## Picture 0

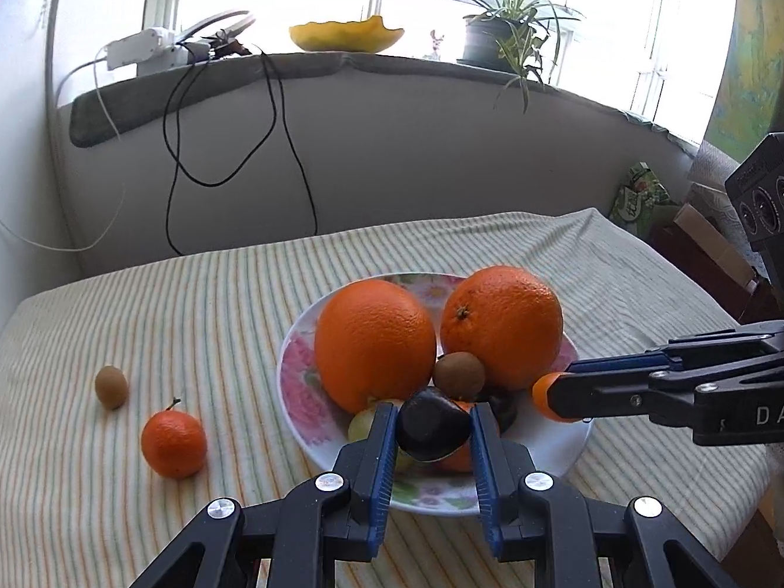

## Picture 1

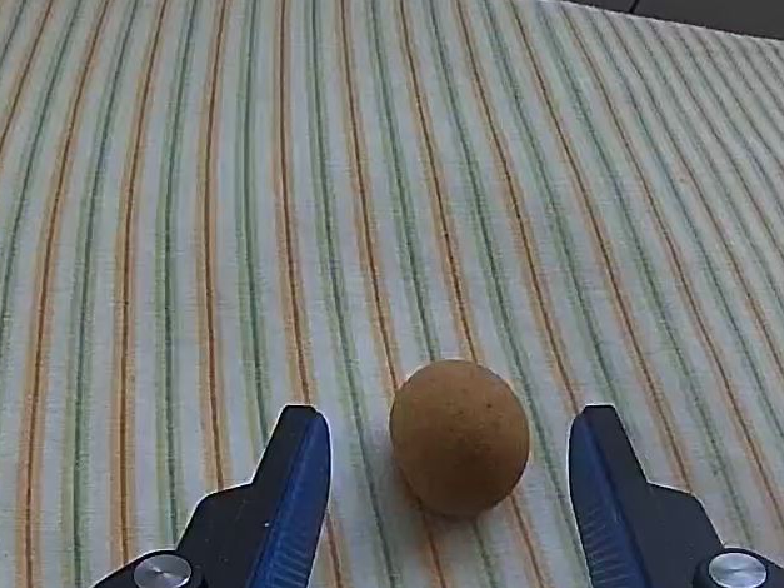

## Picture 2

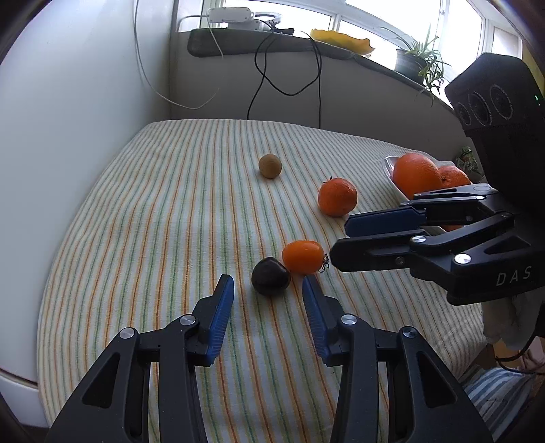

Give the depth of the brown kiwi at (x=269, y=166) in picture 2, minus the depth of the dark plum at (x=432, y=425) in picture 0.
10.4 cm
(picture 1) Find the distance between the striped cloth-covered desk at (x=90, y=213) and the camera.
15.7 cm
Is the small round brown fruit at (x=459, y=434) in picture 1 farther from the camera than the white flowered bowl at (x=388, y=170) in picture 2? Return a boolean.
false
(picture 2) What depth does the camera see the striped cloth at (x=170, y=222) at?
15.4 cm
